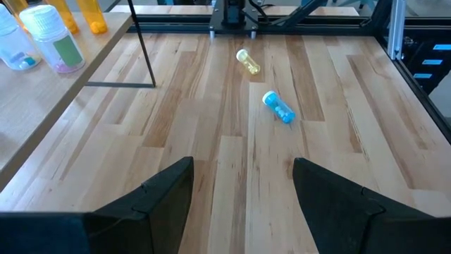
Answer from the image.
Q: In the approach direction, what's the distance between the fingertips and the small blue bottle located at (271, 99)? [cm] Roughly is fine.
A: ~30 centimetres
Q: distance from camera to the small yellow bottle located at (243, 56)? [cm] Roughly is fine.
A: ~50 centimetres
Q: Does the end effector need a leftward or rightward shift to align with the small blue bottle located at (271, 99)?
A: right
Q: Is the arm lined up on the small yellow bottle located at (243, 56), give or take 2 centimetres? Reply YES or NO.
A: NO
